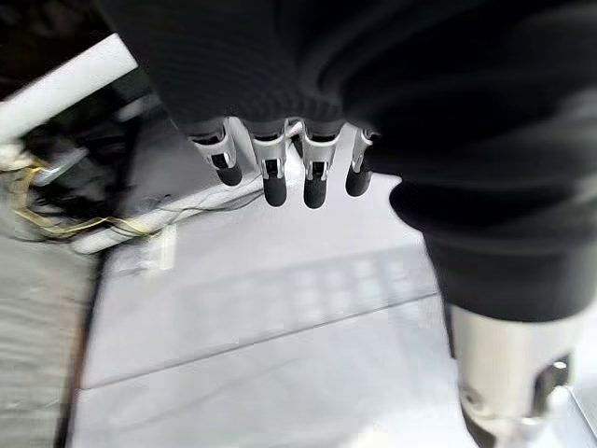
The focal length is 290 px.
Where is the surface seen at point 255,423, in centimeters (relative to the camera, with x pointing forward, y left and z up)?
(50.7, 8.6, -31.6)

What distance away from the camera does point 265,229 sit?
2.333 ft

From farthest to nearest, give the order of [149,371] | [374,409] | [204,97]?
[149,371]
[374,409]
[204,97]

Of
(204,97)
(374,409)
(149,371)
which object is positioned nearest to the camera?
(204,97)

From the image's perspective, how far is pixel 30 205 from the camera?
70.5 cm

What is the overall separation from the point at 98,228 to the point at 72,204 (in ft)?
0.285

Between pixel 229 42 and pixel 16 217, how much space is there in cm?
91.6

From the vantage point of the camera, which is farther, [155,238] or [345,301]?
[155,238]

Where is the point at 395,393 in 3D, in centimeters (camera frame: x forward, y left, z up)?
(46.4, -14.5, -24.2)

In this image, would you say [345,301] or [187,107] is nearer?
[187,107]

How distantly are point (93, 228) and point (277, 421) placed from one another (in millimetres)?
660

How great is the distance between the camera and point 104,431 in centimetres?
59.4

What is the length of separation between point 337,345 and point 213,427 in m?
0.266

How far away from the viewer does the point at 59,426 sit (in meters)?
0.627

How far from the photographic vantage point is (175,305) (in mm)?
683

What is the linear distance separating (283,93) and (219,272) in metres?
0.665

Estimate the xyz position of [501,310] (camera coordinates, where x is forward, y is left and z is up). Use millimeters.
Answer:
(61, -41, -15)

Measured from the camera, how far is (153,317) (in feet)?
2.246

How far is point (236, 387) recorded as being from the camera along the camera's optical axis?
0.551 m

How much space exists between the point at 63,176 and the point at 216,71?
92.3 cm

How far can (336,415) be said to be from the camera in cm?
47.4

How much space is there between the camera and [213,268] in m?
0.701

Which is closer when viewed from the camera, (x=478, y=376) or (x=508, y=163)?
(x=508, y=163)
